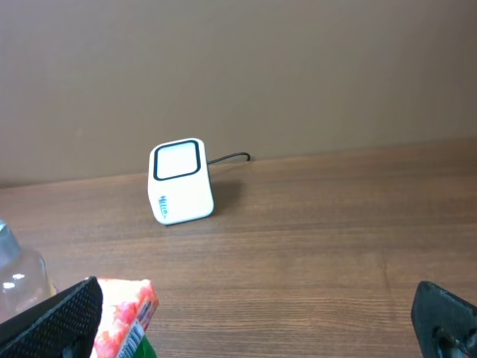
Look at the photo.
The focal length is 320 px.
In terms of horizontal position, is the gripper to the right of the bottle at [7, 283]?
yep

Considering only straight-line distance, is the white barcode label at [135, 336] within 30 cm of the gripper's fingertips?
yep

